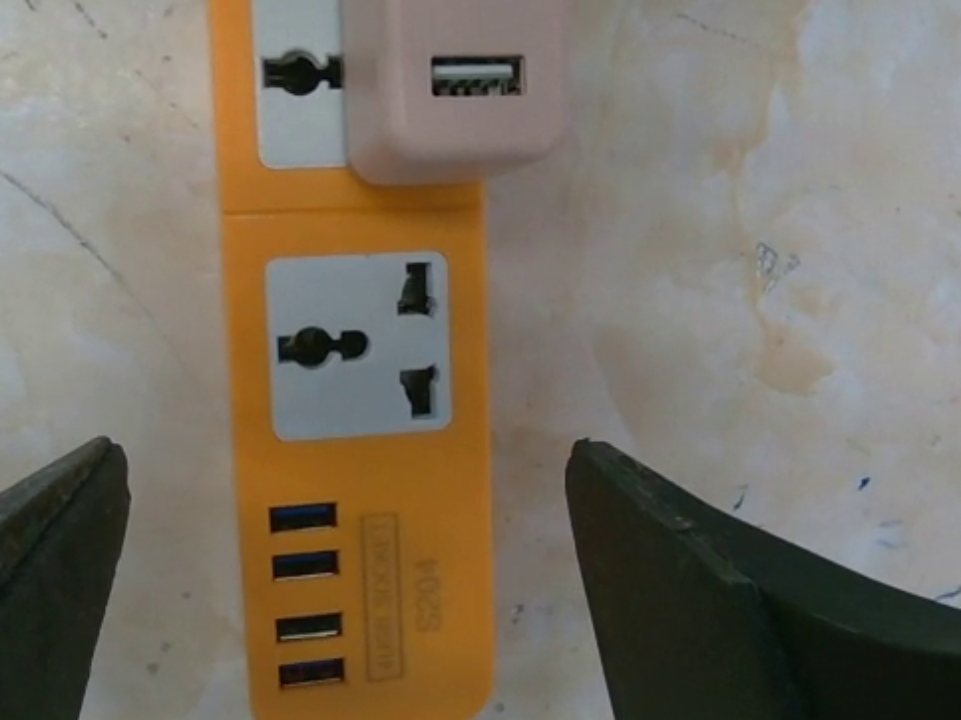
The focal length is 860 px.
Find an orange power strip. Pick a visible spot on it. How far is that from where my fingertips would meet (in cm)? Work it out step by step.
Where the fingertips would meet: pixel (351, 457), depth ≈ 14.9 cm
Orange power strip: pixel (353, 257), depth ≈ 15.7 cm
Ahead = object depth - fingertip depth = 15.7 - 14.9 = 0.8 cm
Right of the fingertips ≈ 0.0 cm
Down from the fingertips ≈ -3.5 cm
Distance = sqrt(ahead^2 + right^2 + down^2) = sqrt(0.8^2 + 0.0^2 + (-3.5)^2) = 3.6 cm
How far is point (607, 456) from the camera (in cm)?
13.3
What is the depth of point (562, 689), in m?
0.208
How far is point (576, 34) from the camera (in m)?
0.190
